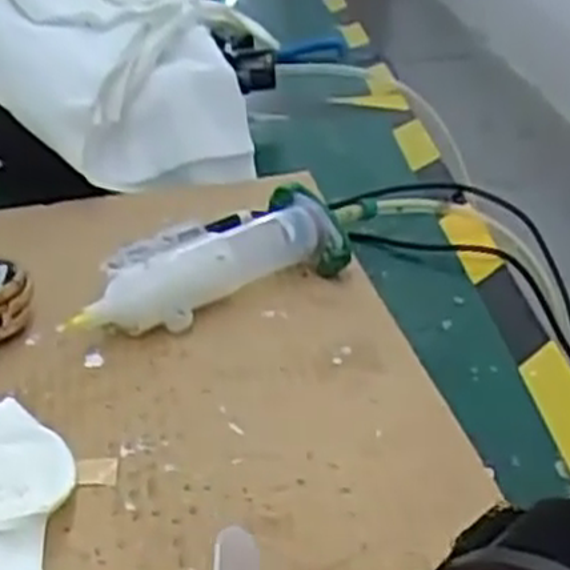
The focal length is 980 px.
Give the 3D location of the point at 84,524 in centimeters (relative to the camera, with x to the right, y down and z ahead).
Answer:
(-6.5, 7.8, 31.0)

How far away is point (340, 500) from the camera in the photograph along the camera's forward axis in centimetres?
32.2

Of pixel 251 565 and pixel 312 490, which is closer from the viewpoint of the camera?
pixel 251 565

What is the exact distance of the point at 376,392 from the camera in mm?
377

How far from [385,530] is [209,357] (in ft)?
0.394

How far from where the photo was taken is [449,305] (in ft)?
1.508

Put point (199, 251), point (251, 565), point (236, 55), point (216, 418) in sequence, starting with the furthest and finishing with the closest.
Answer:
point (236, 55), point (199, 251), point (216, 418), point (251, 565)

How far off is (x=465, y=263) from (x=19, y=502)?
0.270 m

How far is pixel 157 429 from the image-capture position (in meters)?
0.357

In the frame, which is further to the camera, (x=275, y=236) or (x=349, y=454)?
(x=275, y=236)

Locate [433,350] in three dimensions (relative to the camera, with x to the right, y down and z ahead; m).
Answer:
(0.063, 0.028, 0.423)

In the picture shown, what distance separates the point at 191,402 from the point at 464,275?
0.578 ft

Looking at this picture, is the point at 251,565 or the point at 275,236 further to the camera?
the point at 275,236

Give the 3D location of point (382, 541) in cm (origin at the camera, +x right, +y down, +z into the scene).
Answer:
(3.1, 8.0, 30.3)

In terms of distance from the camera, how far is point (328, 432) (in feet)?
1.156

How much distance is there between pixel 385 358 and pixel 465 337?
0.048m

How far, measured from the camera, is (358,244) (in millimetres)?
515

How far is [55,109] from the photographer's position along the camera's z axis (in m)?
0.551

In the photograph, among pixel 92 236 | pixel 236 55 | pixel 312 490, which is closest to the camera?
pixel 312 490

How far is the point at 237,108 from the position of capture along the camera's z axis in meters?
0.589

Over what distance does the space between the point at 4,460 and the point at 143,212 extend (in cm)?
26.3

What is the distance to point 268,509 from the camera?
0.318 metres

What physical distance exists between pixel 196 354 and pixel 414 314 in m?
0.109
